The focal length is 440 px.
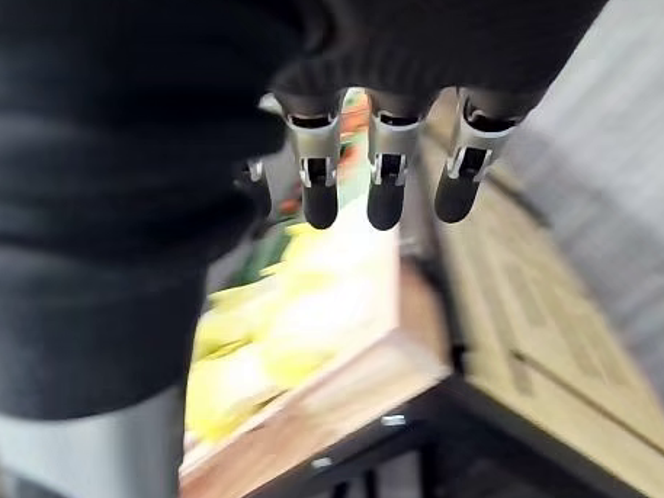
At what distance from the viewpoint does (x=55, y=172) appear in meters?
0.045

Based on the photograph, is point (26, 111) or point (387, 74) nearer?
point (26, 111)

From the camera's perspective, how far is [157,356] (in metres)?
0.063

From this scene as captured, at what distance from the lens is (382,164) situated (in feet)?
0.551

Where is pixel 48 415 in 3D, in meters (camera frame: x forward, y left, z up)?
(0.059, 0.041, -0.024)

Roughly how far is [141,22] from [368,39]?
0.117ft

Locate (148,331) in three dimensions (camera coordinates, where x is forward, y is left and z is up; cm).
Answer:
(6.0, 2.6, -1.2)

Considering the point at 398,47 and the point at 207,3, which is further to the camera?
the point at 398,47

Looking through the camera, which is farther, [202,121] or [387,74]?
[387,74]

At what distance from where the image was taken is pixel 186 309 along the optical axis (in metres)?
0.064

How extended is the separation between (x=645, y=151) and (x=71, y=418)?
3.427 ft

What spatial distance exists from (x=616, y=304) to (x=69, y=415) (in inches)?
36.94

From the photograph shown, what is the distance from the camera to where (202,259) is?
6.0cm

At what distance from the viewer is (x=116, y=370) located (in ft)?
0.195

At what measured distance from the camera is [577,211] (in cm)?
93.6

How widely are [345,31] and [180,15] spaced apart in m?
0.026

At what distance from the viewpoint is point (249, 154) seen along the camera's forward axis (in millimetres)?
61
